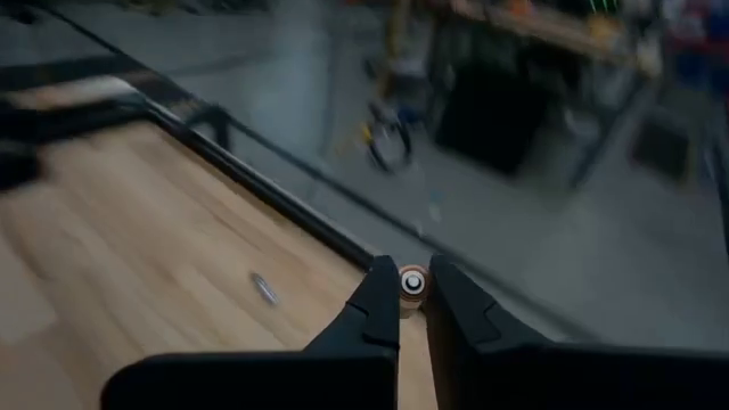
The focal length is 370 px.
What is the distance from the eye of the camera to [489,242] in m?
1.858

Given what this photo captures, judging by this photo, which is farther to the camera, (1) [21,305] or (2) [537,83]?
(2) [537,83]

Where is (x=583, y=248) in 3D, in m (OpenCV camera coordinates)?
(1.142, 0.225, 1.947)

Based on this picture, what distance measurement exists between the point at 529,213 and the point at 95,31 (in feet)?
12.175

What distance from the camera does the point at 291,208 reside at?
501mm

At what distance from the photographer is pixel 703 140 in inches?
134.05

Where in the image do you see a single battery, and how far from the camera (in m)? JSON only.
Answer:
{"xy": [411, 283], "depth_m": 0.101}

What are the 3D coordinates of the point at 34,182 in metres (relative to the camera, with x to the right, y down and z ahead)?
(-0.223, -0.016, 0.246)

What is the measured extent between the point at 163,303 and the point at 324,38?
4.097 meters

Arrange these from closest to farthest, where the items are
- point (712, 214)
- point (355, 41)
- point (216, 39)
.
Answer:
1. point (712, 214)
2. point (216, 39)
3. point (355, 41)

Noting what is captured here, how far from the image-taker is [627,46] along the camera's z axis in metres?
2.038

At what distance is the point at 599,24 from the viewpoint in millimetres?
2167

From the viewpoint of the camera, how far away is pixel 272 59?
3.289 metres

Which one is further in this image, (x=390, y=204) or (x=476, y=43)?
(x=476, y=43)

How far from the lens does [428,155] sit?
2.450 meters

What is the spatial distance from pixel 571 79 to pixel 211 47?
2.944 metres

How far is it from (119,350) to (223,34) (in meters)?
3.873

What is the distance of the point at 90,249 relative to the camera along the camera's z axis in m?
0.406
